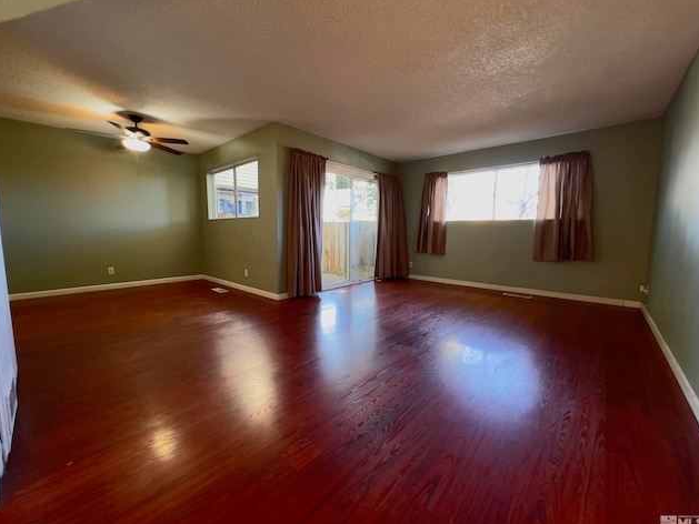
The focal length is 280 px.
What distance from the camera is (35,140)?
4004mm

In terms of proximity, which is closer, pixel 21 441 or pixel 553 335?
pixel 21 441

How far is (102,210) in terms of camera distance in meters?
4.60

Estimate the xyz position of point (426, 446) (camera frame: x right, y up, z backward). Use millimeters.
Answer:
(369, -892, -1359)

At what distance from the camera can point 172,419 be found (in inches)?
61.0

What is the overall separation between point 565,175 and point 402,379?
413 centimetres

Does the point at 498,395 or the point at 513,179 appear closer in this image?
the point at 498,395

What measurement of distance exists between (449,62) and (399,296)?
3.03 meters

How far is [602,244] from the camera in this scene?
4.04 m

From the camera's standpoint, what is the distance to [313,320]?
10.8 feet

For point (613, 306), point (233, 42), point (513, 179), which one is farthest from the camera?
point (513, 179)

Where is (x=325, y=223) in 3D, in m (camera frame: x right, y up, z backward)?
(-0.44, 0.69, -5.09)

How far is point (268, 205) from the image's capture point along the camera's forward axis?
4162 millimetres

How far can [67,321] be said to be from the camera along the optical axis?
10.2 feet

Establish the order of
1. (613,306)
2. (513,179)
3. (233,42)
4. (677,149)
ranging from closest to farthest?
(233,42) → (677,149) → (613,306) → (513,179)

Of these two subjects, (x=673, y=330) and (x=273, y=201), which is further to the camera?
(x=273, y=201)

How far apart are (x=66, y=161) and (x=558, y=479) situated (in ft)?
21.2

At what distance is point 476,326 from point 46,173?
6213 mm

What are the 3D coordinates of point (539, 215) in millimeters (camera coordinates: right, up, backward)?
(2987, 725, -4429)

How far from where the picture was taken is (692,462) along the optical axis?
127 cm

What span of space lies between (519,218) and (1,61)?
251 inches

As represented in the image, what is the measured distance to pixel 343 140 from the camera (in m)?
4.68

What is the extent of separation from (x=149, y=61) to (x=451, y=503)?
12.0ft
